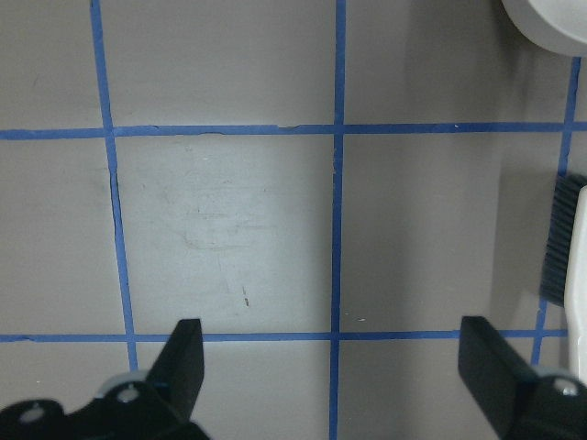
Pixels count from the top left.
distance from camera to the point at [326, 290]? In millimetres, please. 489 mm
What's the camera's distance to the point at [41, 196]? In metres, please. 0.462 m
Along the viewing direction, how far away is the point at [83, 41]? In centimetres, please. 42.6 cm
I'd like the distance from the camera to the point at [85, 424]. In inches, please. 3.7 in
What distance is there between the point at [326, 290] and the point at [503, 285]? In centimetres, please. 20.3 cm
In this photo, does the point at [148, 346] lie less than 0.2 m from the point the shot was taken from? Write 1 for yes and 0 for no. 0
